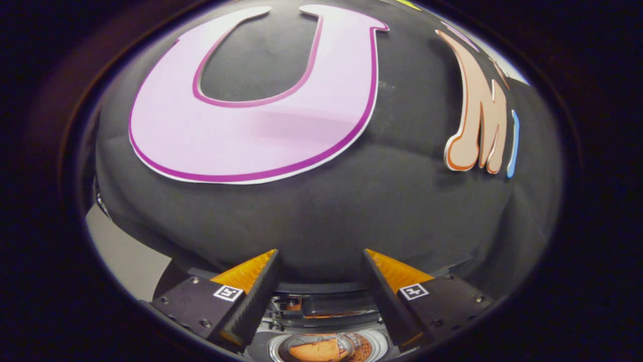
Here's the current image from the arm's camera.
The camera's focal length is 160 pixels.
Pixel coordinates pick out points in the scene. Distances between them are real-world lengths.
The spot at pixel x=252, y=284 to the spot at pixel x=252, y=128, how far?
Approx. 13.5 centimetres
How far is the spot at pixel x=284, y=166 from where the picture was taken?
Approx. 13.3 centimetres
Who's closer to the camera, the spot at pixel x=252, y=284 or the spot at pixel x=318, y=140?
The spot at pixel x=252, y=284
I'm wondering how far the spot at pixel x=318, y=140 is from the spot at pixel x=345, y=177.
Approx. 4.3 centimetres
